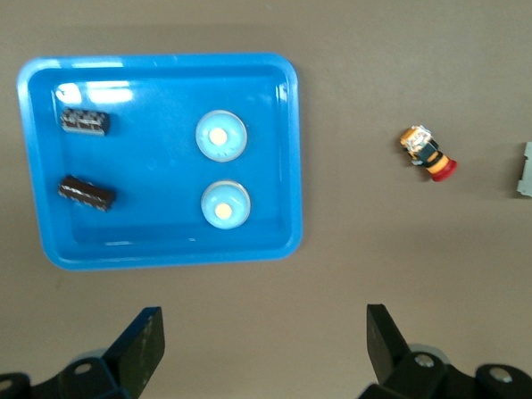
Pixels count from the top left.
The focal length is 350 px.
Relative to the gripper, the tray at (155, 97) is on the left.
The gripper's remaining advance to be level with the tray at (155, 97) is 29.3 cm.
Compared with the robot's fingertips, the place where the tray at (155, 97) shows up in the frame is higher.
